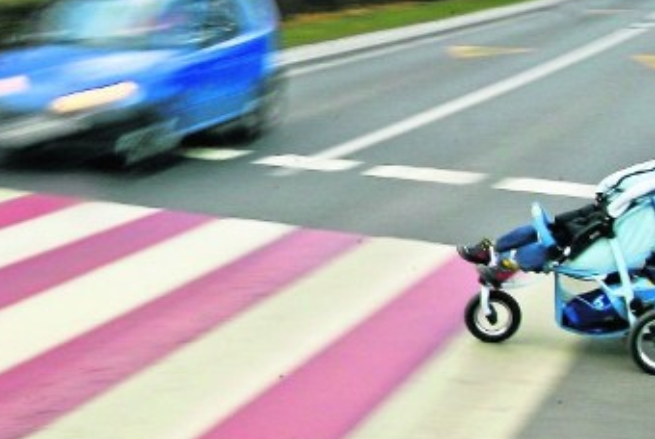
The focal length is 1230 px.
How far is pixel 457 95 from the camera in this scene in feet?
51.6

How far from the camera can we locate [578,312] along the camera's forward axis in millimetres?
6018

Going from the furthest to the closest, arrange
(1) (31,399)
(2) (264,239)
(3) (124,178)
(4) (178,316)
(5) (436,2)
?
(5) (436,2), (3) (124,178), (2) (264,239), (4) (178,316), (1) (31,399)

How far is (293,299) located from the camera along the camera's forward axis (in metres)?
7.05

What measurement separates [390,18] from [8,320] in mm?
19741

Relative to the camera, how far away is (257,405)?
5411 millimetres

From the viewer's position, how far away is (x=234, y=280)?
743 centimetres

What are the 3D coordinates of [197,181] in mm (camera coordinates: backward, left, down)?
(-10384, 1099, -318)

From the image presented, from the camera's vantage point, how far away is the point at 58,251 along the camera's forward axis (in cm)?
804

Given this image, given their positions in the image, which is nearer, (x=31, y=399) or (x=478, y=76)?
(x=31, y=399)

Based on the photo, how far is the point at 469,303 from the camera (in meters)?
6.50

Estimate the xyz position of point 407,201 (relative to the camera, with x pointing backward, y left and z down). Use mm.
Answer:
(-9657, -630, -144)

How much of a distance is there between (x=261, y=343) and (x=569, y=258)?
1.61 metres

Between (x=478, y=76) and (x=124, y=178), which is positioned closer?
(x=124, y=178)

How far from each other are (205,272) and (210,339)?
131cm

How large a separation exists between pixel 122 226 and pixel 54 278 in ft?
4.59

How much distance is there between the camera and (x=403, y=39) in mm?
22595

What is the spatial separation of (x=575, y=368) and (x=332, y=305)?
1556 mm

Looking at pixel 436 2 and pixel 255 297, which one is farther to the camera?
pixel 436 2

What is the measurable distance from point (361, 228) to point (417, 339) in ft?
8.05

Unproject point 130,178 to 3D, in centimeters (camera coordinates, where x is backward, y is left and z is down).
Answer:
(-1049, 169, -35)

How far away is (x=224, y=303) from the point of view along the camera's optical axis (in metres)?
6.96

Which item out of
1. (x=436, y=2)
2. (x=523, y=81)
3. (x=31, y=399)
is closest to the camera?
(x=31, y=399)
